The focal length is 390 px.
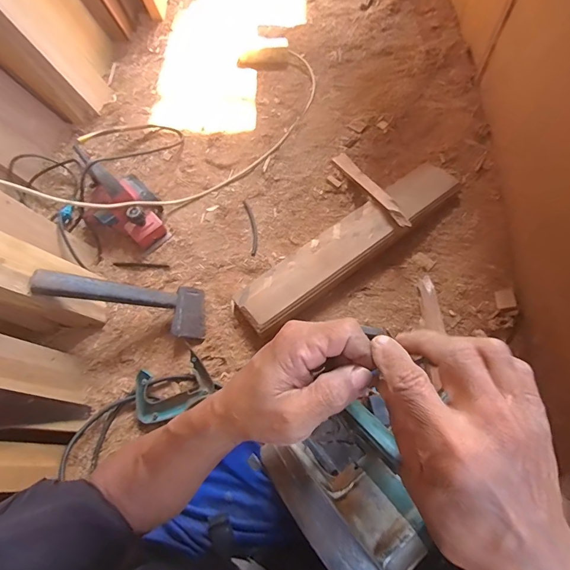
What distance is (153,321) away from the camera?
886 millimetres

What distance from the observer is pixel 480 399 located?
0.216 metres

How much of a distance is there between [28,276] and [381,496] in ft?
2.374

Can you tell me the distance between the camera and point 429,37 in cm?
126.7

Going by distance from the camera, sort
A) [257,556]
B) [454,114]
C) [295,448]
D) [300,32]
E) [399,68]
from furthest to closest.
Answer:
[300,32]
[399,68]
[454,114]
[257,556]
[295,448]

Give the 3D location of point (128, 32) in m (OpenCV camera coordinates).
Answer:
(-0.555, -0.894, 1.374)

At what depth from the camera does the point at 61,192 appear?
41.72 inches

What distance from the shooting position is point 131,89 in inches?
49.28

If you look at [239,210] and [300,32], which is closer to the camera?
[239,210]

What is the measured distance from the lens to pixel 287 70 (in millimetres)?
1281

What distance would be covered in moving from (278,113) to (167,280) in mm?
632

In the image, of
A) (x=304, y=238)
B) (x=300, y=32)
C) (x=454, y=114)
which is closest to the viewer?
(x=304, y=238)

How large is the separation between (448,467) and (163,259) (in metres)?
0.867

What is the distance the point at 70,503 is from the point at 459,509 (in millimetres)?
321

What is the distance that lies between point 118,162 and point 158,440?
94.8 cm

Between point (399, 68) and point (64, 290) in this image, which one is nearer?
point (64, 290)

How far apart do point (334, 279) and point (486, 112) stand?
65.8 centimetres

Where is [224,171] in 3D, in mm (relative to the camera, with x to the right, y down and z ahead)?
(-169, -315, 1077)

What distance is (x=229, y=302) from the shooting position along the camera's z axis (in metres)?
0.898

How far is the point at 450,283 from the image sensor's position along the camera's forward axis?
0.904 metres

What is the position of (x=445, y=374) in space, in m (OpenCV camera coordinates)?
(0.096, 0.053, 0.233)

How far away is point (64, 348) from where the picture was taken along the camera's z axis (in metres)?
0.839

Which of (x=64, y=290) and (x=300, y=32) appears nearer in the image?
(x=64, y=290)
